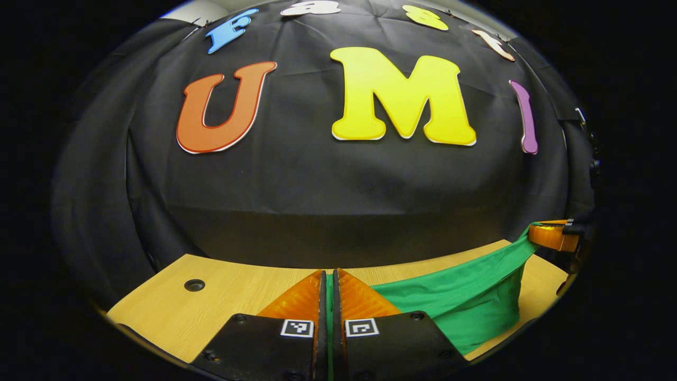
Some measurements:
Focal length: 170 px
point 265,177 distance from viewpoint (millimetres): 291
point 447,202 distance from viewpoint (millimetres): 311
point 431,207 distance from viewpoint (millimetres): 313
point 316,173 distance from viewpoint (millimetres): 295
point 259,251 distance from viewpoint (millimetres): 322
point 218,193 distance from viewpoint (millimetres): 289
